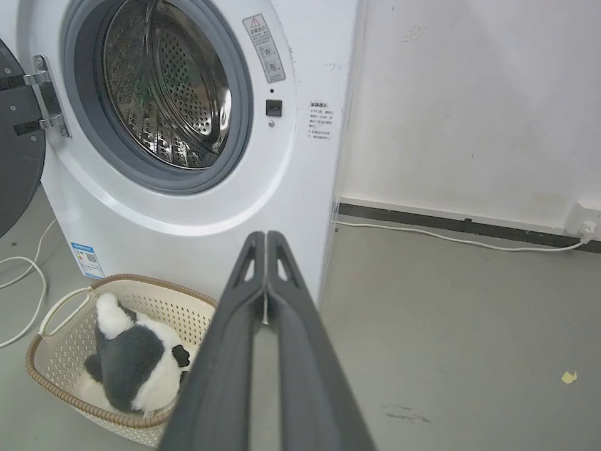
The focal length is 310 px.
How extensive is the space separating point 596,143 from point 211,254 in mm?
979

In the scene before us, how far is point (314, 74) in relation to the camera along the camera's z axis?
0.371 m

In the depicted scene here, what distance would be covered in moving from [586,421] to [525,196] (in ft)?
1.890

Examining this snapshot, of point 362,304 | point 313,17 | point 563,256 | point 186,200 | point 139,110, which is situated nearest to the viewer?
point 313,17

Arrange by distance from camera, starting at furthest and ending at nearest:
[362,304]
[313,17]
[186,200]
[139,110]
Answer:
[362,304]
[139,110]
[186,200]
[313,17]

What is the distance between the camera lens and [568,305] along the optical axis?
31.56 inches

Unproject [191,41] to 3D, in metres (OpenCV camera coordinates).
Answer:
(-0.242, -0.411, 0.651)

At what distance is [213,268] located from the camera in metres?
0.594

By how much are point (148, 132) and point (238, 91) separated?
0.393 m

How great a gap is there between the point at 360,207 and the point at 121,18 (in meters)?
0.824

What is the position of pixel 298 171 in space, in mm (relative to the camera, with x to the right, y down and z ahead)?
(-4, -77, 443)

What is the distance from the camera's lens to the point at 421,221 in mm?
1041

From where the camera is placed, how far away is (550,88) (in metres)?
0.786

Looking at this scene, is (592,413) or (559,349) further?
(559,349)

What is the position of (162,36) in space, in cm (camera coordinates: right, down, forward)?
(-29.7, -41.2, 62.3)

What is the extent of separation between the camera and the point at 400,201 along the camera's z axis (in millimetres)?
1025

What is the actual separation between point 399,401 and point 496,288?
1.444 ft

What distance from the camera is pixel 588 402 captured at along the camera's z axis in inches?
23.73

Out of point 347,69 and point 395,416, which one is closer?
point 347,69

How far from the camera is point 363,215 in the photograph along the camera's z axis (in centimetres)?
107.8

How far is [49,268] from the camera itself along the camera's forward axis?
0.779 m

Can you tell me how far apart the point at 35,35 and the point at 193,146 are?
440mm

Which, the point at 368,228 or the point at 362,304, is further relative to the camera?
the point at 368,228
